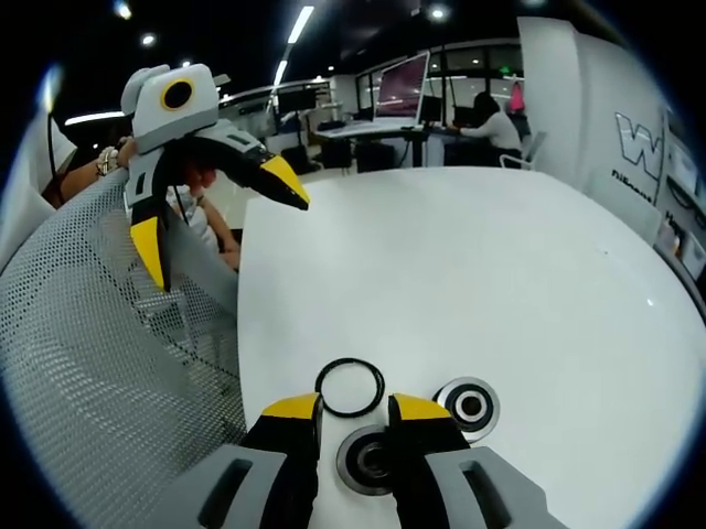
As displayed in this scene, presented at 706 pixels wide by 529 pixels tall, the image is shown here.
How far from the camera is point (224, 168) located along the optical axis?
0.513ft

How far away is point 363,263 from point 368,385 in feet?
0.437

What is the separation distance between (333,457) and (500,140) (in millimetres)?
2237

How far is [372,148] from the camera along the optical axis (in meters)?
2.250

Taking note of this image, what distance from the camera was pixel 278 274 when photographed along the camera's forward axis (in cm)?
24.2

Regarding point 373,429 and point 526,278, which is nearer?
point 373,429

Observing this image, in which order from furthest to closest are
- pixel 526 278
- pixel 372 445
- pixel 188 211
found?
1. pixel 188 211
2. pixel 526 278
3. pixel 372 445

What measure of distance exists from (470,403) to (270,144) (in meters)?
3.951

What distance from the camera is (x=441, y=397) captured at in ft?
0.382

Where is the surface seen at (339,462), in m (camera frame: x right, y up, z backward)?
(-0.009, -0.093, -0.093)

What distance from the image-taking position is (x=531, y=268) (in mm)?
226

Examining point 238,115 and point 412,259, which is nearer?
point 412,259

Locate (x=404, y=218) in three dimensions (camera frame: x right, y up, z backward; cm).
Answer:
(6.9, 8.9, -32.3)

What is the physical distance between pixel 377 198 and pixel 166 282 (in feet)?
1.163

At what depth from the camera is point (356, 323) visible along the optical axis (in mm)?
187

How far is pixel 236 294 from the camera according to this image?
0.245 meters

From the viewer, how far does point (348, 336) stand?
17.7 cm

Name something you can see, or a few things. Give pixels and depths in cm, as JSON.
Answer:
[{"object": "wheel", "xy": [364, 462], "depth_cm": 9.1}]
